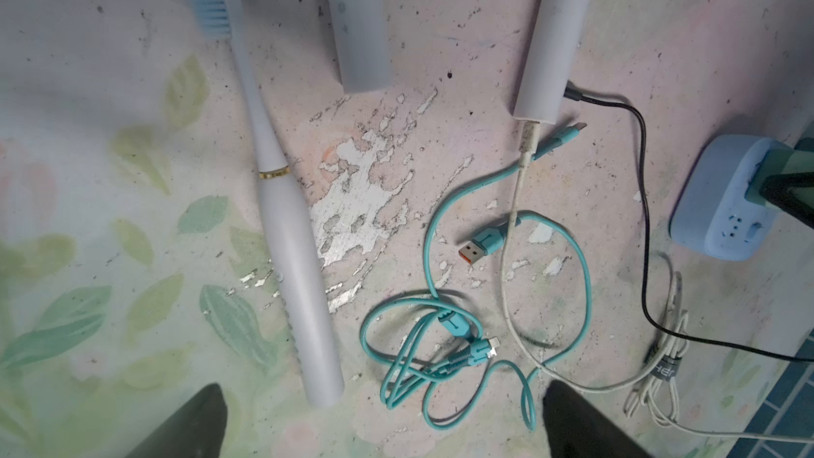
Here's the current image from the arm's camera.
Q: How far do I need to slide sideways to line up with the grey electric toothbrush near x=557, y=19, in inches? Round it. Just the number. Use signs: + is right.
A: +4
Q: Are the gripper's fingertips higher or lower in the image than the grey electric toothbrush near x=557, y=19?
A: lower
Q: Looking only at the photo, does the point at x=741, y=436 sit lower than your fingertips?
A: yes
